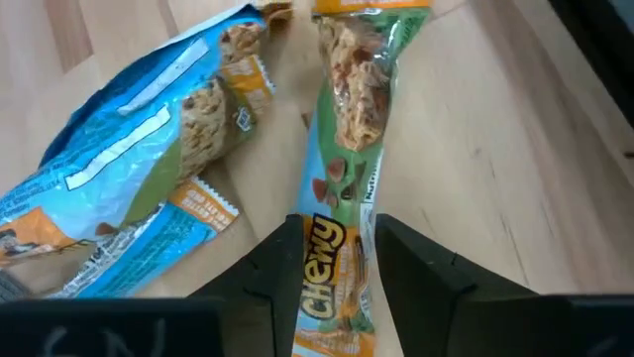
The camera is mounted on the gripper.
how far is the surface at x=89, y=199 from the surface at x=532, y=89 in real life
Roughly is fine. 16 cm.
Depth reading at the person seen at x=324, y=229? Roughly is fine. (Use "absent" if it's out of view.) absent
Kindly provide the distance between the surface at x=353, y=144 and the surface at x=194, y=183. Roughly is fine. 7 cm.
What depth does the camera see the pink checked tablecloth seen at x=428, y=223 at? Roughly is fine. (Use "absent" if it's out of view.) absent
